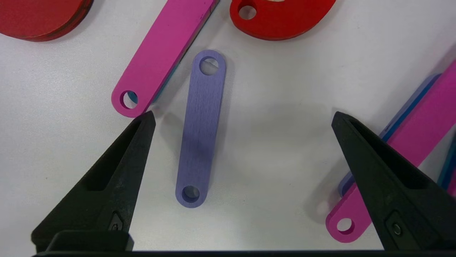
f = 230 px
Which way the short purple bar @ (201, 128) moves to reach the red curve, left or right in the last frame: right.
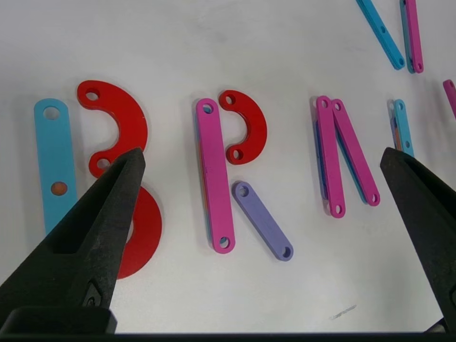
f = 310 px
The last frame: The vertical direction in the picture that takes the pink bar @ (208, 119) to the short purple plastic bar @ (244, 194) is down.
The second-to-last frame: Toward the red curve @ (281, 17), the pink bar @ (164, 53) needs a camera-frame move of 2.4 inches to the right, 0.8 inches up and 0.1 inches forward.
